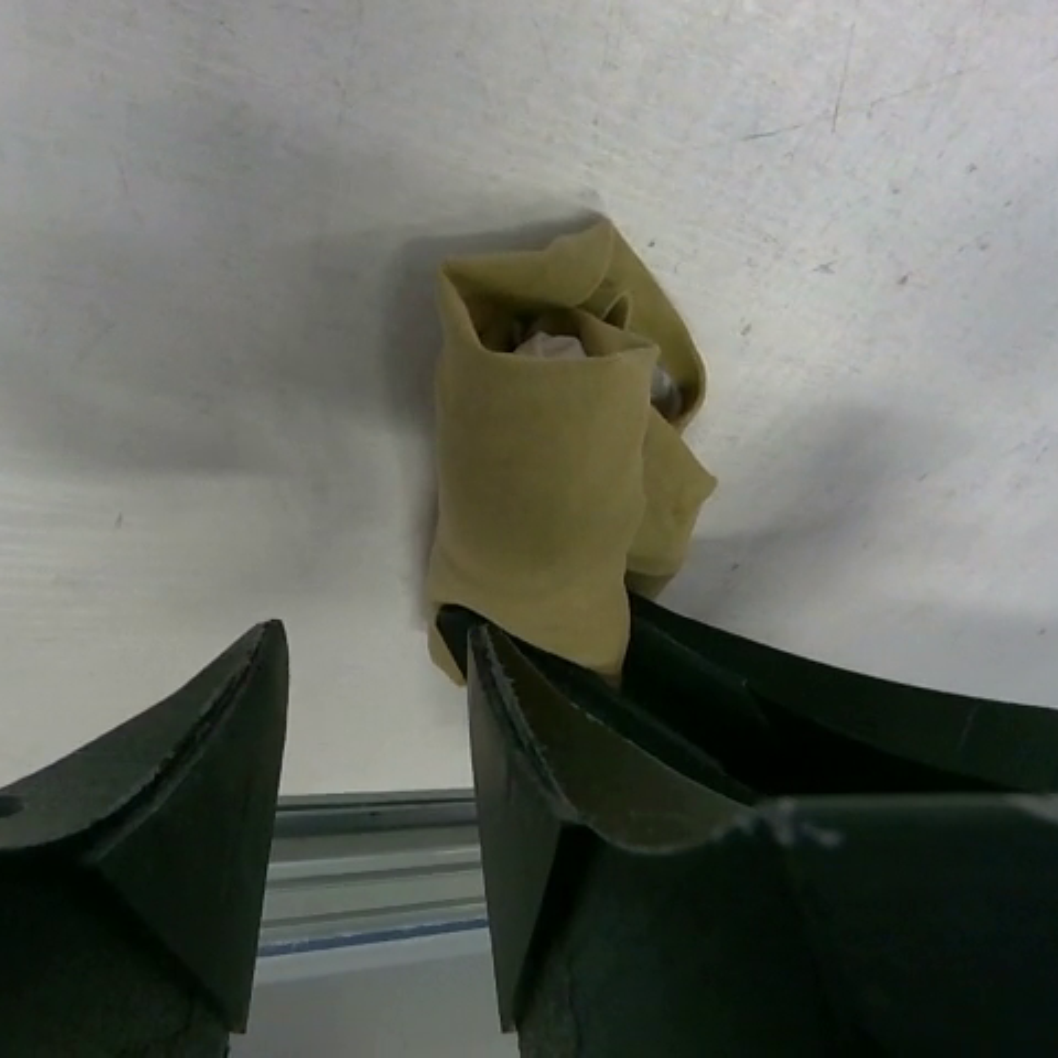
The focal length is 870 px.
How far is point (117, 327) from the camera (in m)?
0.15
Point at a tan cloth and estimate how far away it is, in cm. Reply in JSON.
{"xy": [574, 490], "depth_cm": 15.5}
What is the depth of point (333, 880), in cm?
31.3
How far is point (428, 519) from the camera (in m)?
0.20
